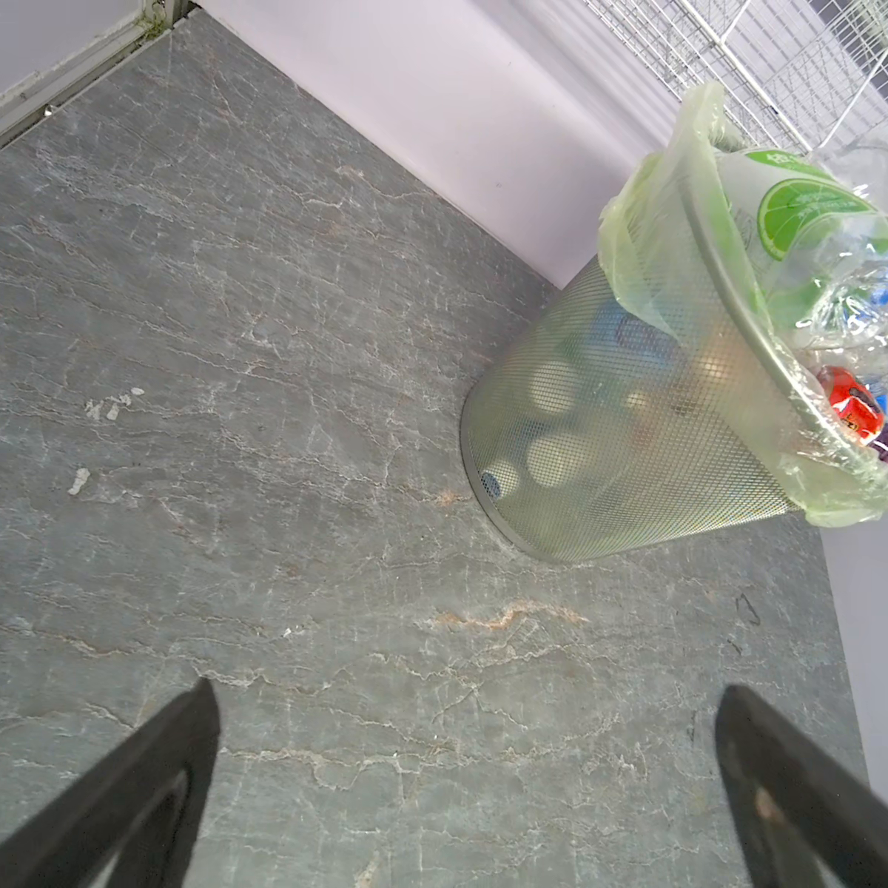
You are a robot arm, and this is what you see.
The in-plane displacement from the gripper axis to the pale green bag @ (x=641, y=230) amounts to 11.8 centimetres right and 5.6 centimetres up.
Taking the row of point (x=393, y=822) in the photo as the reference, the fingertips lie above it.
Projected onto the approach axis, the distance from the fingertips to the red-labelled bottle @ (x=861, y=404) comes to 19.1 centimetres.
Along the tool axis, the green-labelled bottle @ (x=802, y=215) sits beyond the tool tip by 23.4 centimetres.
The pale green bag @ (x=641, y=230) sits 29.2 centimetres from the gripper's fingertips.
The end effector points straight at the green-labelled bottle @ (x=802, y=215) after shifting 19.6 centimetres right and 6.6 centimetres up.
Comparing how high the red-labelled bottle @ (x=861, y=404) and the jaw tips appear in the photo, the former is higher.
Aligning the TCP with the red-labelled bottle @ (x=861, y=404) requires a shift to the right.
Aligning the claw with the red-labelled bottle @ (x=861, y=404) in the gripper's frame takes 22.9 centimetres right and 2.1 centimetres down.
